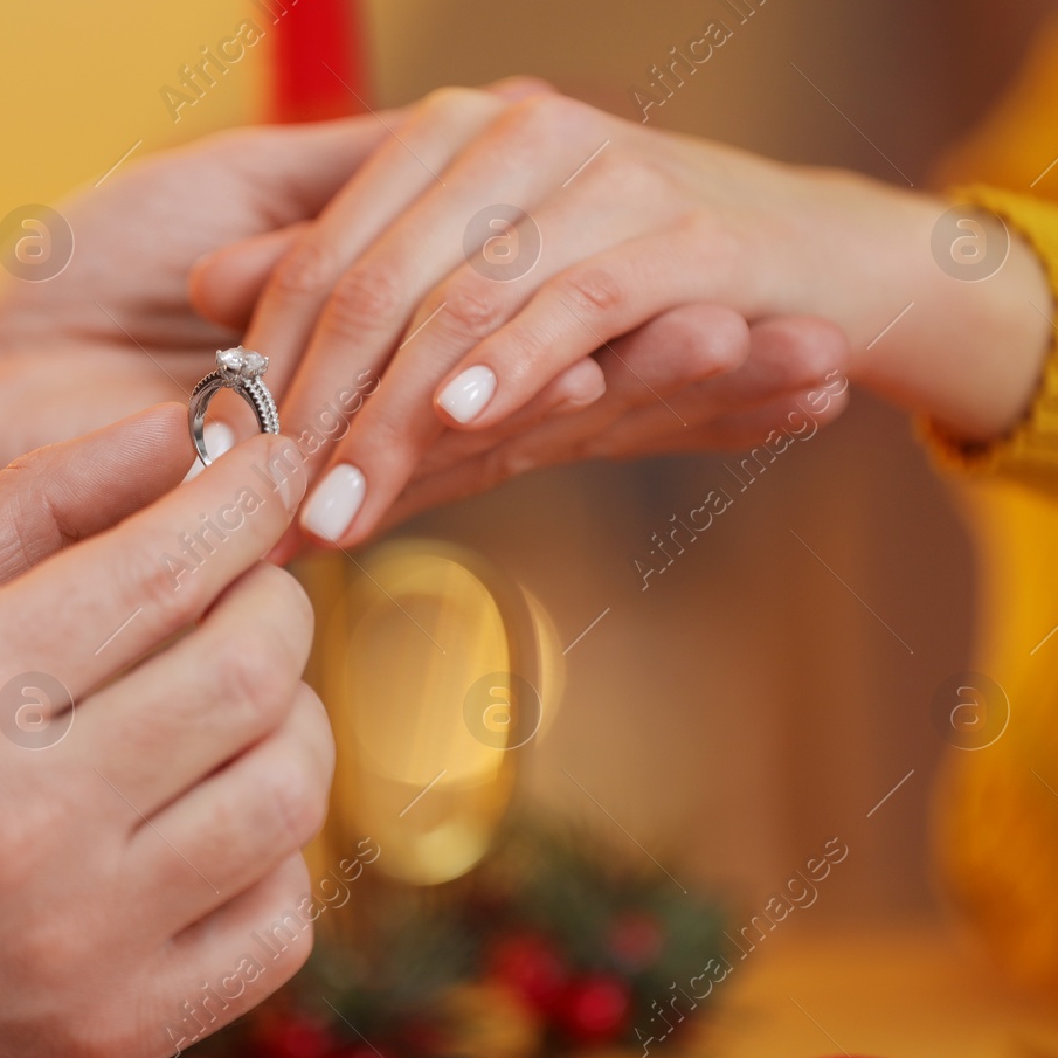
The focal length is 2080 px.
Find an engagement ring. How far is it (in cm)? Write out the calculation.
Position in the image: (240, 381)
Endpoints: (191, 442), (265, 358)
Apparent span = √((265 − 191)² + (442 − 358)²) = 112 px
Actual span ≈ 2.0 cm
Depth = focal length × actual span / apparent span = 2080 × 2.0 / 112 = 37.1 cm
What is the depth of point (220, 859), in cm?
31.3
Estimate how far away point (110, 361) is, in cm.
49.3
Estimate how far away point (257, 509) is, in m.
0.321
